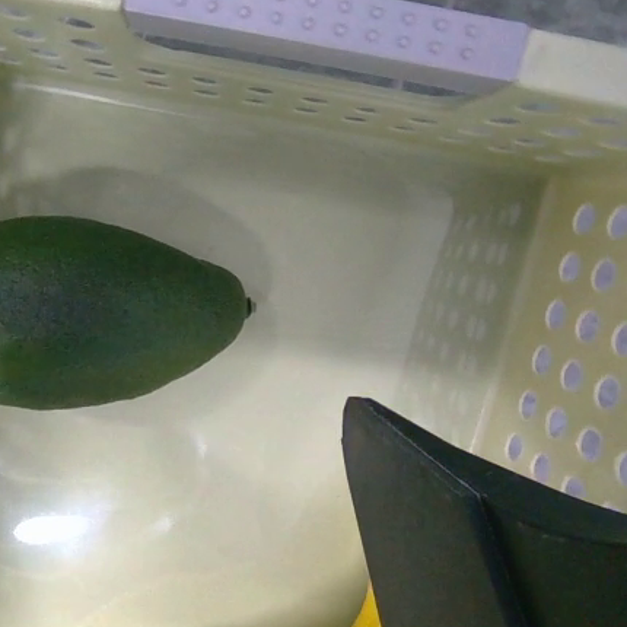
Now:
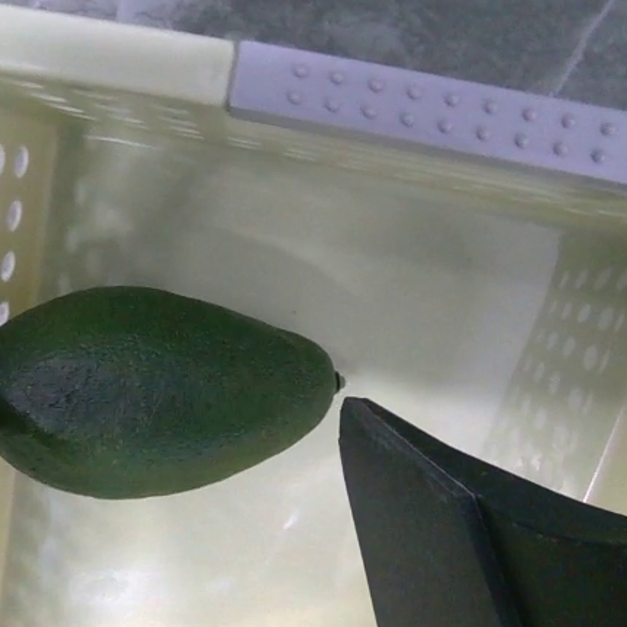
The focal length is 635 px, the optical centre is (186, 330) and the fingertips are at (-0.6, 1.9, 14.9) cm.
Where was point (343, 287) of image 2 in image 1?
[254, 225]
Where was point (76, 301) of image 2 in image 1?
[2, 224]
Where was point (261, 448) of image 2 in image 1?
[178, 357]
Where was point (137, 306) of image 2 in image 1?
[59, 227]
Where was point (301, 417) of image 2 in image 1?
[215, 332]
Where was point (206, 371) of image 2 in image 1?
[124, 281]
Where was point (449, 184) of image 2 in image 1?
[338, 121]
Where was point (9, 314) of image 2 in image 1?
out of view
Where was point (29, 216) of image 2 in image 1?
out of view
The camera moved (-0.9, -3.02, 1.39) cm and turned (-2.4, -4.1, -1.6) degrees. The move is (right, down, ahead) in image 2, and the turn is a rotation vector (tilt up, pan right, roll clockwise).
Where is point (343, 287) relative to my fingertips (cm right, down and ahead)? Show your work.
Match in image 1: (254, 225)
Lens distortion: small
Corrected for the turn = (254, 225) rotated by (2.4, 4.1, 1.6) degrees = (304, 199)
Parallax in y = 199 - 287 = -88 px
Pixels from centre = 199 - 330 = -131 px
Depth = (focal length · move down - pixels from centre · move ahead) / parallax = (635 · (-3.02) - (-131) · 1.39) / (-88) = (-1917.7 - (-182.09)) / (-88) = -1735.61 / (-88) = 19.7 cm
Right of the camera = (x - centre x) · depth / focal length = (343 - 186) · 19.7 / 635 = 4.9 cm
Down from the camera = (y - centre y) · depth / focal length = (287 - 330) · 19.7 / 635 = -1.3 cm
From the fingertips = (right, down, depth) - fingertips = (4.9, -1.3, 19.7) - (-0.6, 1.9, 14.9) = (5.5, -3.2, 4.8) cm
If I closed now, would that point be between the fingertips? no
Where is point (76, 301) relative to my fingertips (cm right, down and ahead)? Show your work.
Match in image 1: (2, 224)
Lens distortion: small
Corrected for the turn = (2, 224) rotated by (2.4, 4.1, 1.6) degrees = (52, 194)
Parallax in y = 194 - 301 = -107 px
Pixels from centre = 194 - 330 = -136 px
Depth = (focal length · move down - pixels from centre · move ahead) / parallax = (635 · (-3.02) - (-136) · 1.39) / (-107) = (-1917.7 - (-189.04)) / (-107) = -1728.66 / (-107) = 16.2 cm
Right of the camera = (x - centre x) · depth / focal length = (76 - 186) · 16.2 / 635 = -2.8 cm
Down from the camera = (y - centre y) · depth / focal length = (301 - 330) · 16.2 / 635 = -0.7 cm
From the fingertips = (right, down, depth) - fingertips = (-2.8, -0.7, 16.2) - (-0.6, 1.9, 14.9) = (-2.2, -2.6, 1.3) cm
If I closed now, would that point be between the fingertips? no
